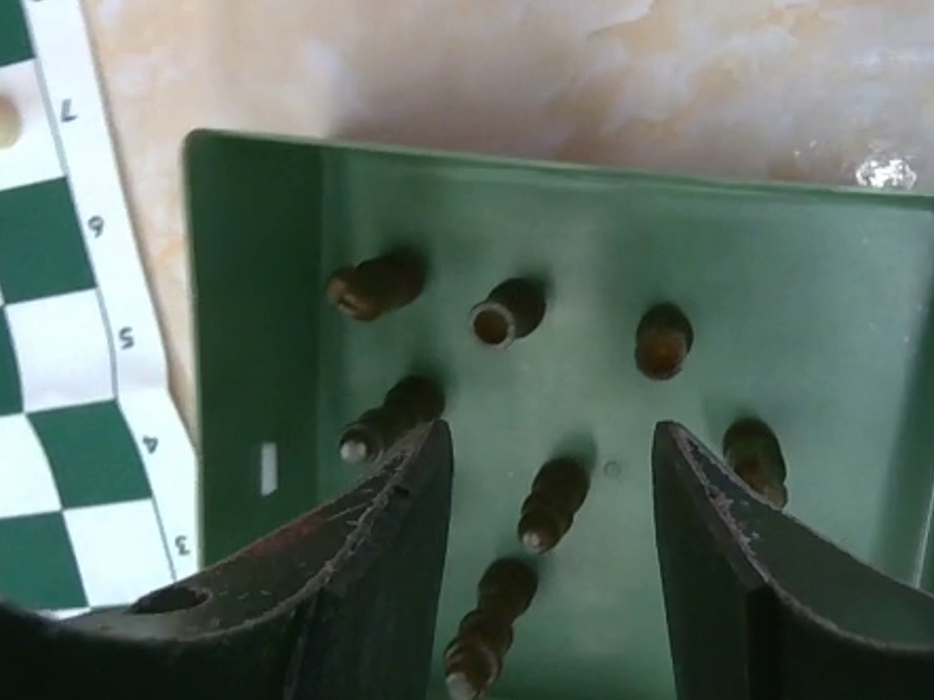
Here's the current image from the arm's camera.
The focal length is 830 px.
What forward advance puts the fingertips level with the green tray at <894, 329>? In inches, please. Format: JSON
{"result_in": 2.7}
How far should you strafe to line up with the board at <47, 456>? In inches, please. Format: JSON Use signs: + is right.
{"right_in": -7.0}
aim check on the green tray at <894, 329>, tolerance 2 inches
Format: JSON
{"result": false}
How far to go forward till I'm level with the board at <47, 456>? In inches, please. Format: JSON
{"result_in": 2.7}
